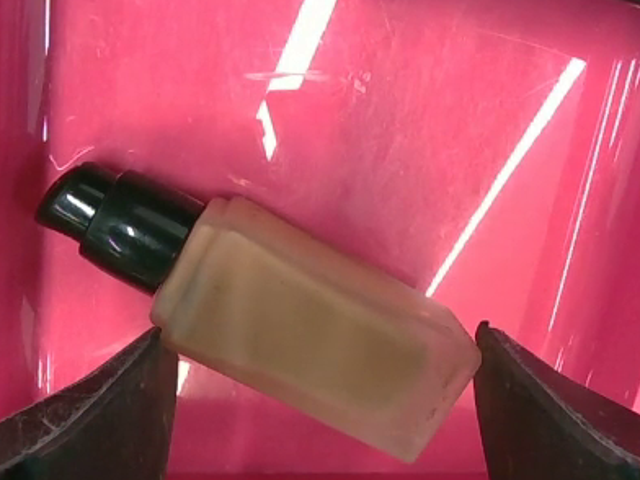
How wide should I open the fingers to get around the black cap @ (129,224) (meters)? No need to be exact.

approx. 0.02 m

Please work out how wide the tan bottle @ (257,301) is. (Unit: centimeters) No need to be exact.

approx. 4 cm

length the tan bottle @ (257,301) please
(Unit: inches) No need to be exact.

approx. 4 in

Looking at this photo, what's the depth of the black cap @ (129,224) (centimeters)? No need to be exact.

approx. 14 cm

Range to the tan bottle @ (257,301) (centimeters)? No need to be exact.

approx. 14 cm

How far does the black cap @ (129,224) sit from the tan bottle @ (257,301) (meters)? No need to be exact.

approx. 0.03 m

